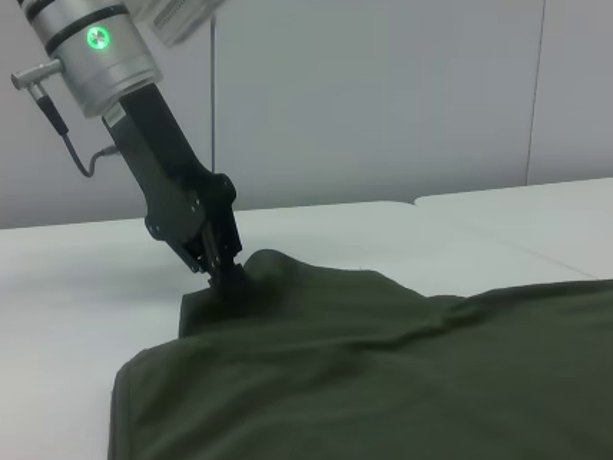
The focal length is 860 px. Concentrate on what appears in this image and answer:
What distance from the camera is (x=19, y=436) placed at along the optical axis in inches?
16.36

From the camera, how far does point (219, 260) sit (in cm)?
58.4

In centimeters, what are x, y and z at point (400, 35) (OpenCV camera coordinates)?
(9.9, -20.6, 92.1)

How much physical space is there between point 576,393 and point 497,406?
0.05m

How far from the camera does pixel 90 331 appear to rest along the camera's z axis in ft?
1.78

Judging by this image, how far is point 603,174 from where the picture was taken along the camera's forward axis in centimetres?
107.5

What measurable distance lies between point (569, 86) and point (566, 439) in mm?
678

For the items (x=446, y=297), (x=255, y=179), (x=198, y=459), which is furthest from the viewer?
(x=255, y=179)

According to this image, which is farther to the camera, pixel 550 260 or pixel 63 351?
pixel 550 260

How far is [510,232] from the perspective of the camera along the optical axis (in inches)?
31.90

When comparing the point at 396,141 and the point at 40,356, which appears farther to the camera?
the point at 396,141

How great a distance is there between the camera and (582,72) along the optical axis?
40.19 inches

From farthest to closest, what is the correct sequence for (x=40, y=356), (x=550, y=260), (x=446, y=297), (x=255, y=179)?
1. (x=255, y=179)
2. (x=550, y=260)
3. (x=446, y=297)
4. (x=40, y=356)

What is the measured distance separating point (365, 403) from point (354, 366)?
0.04m

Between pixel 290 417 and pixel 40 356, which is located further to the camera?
pixel 40 356

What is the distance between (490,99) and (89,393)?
659mm

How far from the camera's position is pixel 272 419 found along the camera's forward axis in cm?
42.4

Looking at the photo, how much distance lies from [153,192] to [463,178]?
51.7cm

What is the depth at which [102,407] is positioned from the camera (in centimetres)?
44.6

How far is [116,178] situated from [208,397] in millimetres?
443

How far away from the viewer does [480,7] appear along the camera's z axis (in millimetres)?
949

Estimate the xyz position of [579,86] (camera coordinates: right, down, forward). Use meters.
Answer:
(0.316, -0.166, 1.024)

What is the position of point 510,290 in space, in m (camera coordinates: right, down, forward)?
(0.145, 0.043, 0.624)
